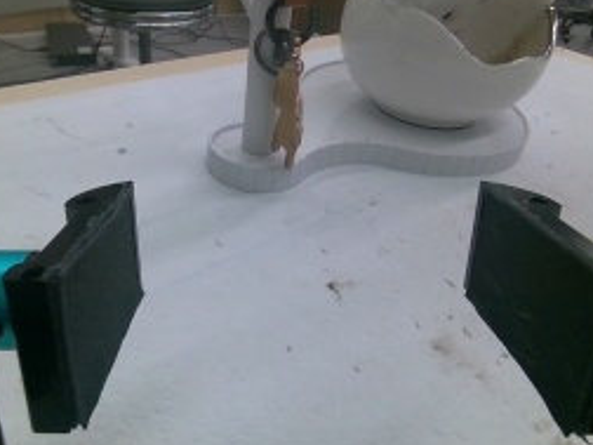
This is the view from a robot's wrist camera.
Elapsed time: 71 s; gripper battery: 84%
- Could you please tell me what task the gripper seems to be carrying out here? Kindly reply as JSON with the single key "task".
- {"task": "possibly reaching toward the items on the stand, such as the hanging keys, with the gripper open and empty"}
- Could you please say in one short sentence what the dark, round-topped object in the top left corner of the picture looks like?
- It looks like the seat of a stool with a shiny metal rim.
- Am I right that the surface at (10, 330) is closer to the camera than the surface at (391, 76), or not? (yes/no)
- Yes.
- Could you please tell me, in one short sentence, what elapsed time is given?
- The elapsed time given is 71 seconds.
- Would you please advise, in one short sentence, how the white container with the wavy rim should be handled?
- Please hold it gently and steadily by its sides, avoiding knocks to its rim.
- Tell me the distance from the camera to the bowl near (452, 45). Answer in cm.
- 28.8 cm.
